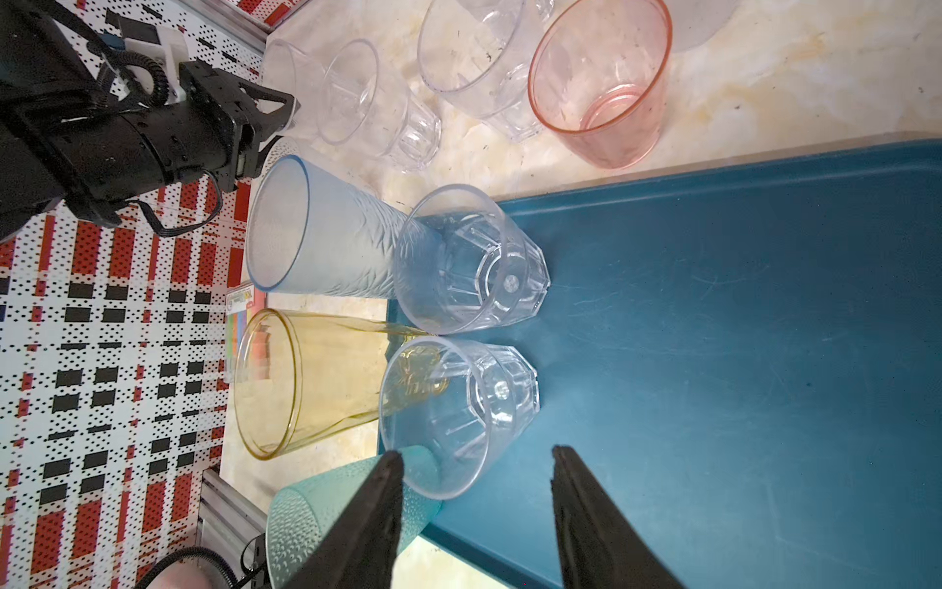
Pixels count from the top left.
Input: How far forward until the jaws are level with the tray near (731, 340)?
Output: 9.9 centimeters
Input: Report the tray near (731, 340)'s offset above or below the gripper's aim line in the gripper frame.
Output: Down by 2.3 centimeters
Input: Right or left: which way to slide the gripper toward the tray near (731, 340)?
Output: Right
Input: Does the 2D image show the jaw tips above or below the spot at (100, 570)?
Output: Above
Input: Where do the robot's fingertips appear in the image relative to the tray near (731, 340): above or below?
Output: Below
